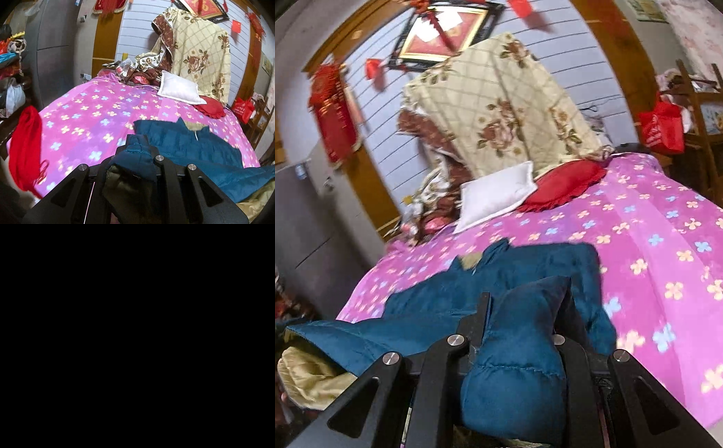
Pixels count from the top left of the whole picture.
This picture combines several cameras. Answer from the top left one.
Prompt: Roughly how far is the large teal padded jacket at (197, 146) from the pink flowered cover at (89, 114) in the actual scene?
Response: 457 millimeters.

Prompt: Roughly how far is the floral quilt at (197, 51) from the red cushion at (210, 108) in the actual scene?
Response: 592 millimeters.

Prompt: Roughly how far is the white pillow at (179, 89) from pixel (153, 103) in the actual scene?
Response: 312 millimeters.

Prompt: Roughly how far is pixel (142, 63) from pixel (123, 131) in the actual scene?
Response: 753 millimeters.

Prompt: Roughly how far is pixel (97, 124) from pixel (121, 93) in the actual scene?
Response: 326 millimeters.

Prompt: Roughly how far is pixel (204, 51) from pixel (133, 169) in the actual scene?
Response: 1205 millimeters.

